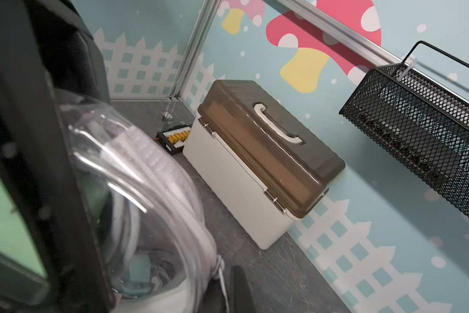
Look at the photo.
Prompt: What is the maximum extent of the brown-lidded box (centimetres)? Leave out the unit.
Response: 31.9

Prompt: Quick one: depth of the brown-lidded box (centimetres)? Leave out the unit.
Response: 48.7

